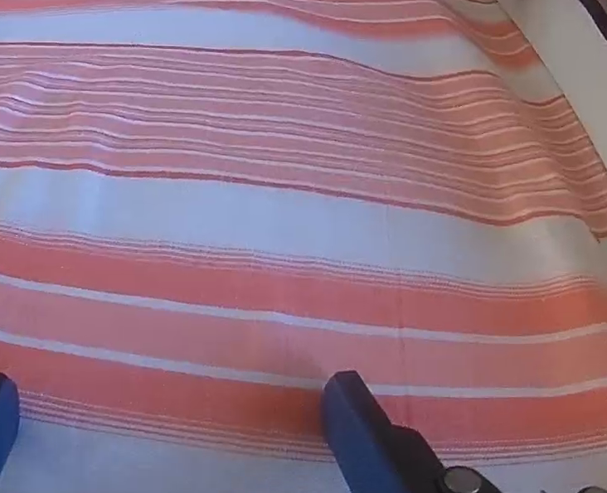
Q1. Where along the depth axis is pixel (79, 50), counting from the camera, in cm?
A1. approx. 19.7cm

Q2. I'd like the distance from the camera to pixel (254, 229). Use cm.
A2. approx. 15.2cm

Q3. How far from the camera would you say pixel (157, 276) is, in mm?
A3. approx. 136mm

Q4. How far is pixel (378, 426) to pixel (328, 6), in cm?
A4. approx. 22.1cm

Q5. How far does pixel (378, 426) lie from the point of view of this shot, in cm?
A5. approx. 9.6cm

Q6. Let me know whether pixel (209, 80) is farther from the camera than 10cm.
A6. yes

